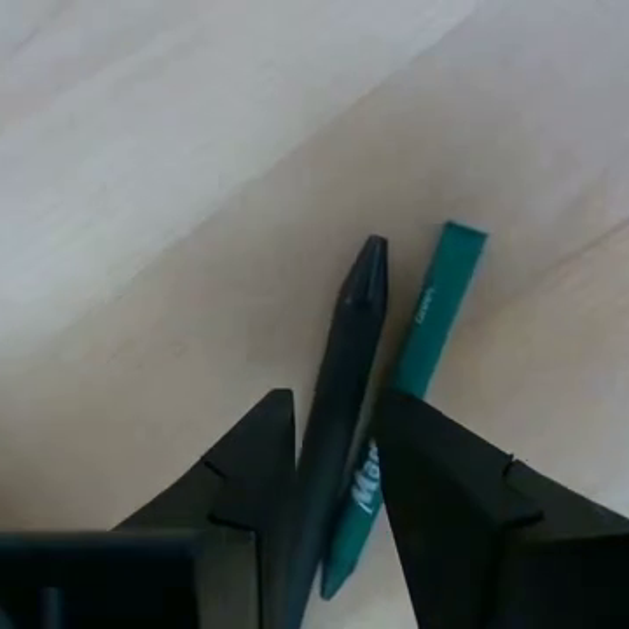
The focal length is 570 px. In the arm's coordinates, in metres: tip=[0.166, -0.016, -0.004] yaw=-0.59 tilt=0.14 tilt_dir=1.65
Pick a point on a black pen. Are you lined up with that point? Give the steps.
Black pen: at (341, 406)
Spot straight below the gripper: (331, 413)
Error right in the picture ≈ 0.002 m
Error up in the picture ≈ 0.002 m
Picture right, in the arm's axes = (cos(yaw), sin(yaw)) = (cos(-0.59), sin(-0.59)) = (0.831, -0.556)
Picture up, in the arm's axes = (-sin(yaw), cos(yaw)) = (0.556, 0.831)
Move = error right × picture right + error up × picture up = 0.002 × (0.831, -0.556) + 0.002 × (0.556, 0.831) = (0.003, 0.001) m
Target = tip + move = (0.166, -0.016) + (0.003, 0.001) = (0.169, -0.015) m
Length of the move = √(0.003² + 0.001²) = 0.003 m
Lined up (within 0.02 m)? 0.003 < 0.02, so yes
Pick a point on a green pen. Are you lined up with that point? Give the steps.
Green pen: at (432, 332)
Spot straight below the gripper: (331, 413)
Error right in the picture ≈ 0.019 m
Error up in the picture ≈ 0.016 m
Picture right, in the arm's axes = (cos(yaw), sin(yaw)) = (cos(-0.59), sin(-0.59)) = (0.831, -0.556)
Picture up, in the arm's axes = (-sin(yaw), cos(yaw)) = (0.556, 0.831)
Move = error right × picture right + error up × picture up = 0.019 × (0.831, -0.556) + 0.016 × (0.556, 0.831) = (0.025, 0.003) m
Target = tip + move = (0.166, -0.016) + (0.025, 0.003) = (0.191, -0.013) m
Length of the move = √(0.025² + 0.003²) = 0.025 m
Lined up (within 0.02 m)? 0.025 ≥ 0.02, so no
